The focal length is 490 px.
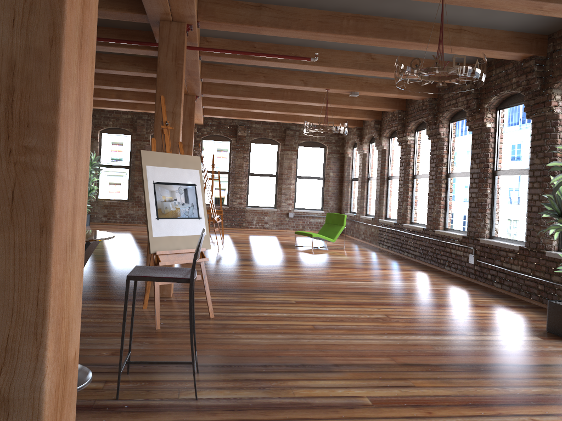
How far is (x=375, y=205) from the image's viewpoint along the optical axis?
1264cm

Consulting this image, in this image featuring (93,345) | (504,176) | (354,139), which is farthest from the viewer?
(354,139)

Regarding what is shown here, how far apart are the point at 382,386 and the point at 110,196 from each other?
12557 mm

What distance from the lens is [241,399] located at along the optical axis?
290 centimetres

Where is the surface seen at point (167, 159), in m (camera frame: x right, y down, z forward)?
(-1.09, -0.28, 4.66)

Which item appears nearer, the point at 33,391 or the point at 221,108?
the point at 33,391

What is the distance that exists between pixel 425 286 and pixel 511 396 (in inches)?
150

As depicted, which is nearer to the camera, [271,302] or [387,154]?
[271,302]

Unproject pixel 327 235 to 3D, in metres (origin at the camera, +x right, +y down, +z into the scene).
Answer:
(1.07, 1.10, 11.10)

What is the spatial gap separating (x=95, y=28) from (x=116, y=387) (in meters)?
2.39

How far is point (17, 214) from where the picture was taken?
1.06 metres

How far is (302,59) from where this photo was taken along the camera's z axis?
6470 millimetres

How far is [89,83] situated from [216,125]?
13.5 metres

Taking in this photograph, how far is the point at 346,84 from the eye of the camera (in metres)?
8.74

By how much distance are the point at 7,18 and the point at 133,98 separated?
10466 mm

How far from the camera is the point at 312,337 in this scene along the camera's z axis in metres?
4.22

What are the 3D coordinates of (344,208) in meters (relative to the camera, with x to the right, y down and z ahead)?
(1.95, 0.61, 14.84)

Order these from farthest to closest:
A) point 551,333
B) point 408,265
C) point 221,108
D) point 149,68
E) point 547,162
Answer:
1. point 221,108
2. point 408,265
3. point 149,68
4. point 547,162
5. point 551,333

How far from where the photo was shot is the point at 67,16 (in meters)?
1.09

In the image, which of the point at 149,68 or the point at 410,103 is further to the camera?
the point at 410,103

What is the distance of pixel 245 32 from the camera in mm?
5784

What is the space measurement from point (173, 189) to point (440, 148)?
5914 mm

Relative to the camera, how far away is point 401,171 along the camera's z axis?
10604 millimetres
